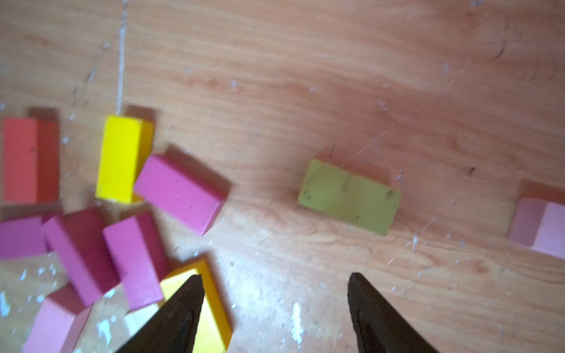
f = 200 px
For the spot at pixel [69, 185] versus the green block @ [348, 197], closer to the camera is the green block @ [348, 197].
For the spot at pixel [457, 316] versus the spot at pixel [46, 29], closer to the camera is the spot at pixel [457, 316].
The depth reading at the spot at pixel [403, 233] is 14.3 cm.
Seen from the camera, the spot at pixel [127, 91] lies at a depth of 15.8 cm.
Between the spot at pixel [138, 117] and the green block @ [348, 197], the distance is 16.9 cm.
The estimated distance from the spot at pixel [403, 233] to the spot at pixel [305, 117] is 10.5 cm.
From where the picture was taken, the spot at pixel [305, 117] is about 14.7 cm away.
